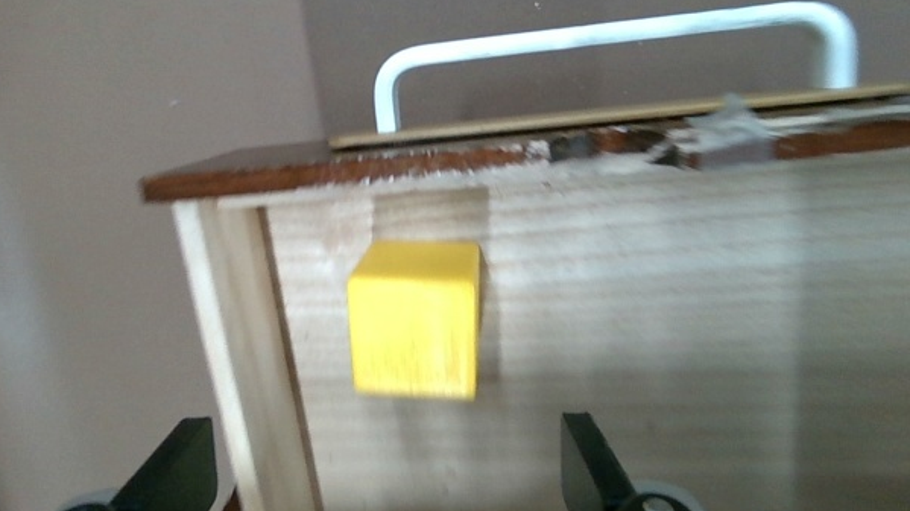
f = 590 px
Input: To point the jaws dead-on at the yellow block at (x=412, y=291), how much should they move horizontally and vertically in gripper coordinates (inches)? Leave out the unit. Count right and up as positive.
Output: 0.2, 0.9
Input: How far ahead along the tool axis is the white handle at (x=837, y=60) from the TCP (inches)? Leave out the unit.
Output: 2.4
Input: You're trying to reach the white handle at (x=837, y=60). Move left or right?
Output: right
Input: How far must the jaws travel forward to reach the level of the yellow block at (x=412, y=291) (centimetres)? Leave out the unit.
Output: 6.0
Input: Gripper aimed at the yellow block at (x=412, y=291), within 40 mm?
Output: yes
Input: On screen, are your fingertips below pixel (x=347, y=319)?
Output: yes
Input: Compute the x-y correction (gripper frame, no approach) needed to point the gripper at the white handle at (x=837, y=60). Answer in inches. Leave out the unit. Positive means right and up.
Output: 6.3, 4.3
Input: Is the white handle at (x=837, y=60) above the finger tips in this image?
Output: yes
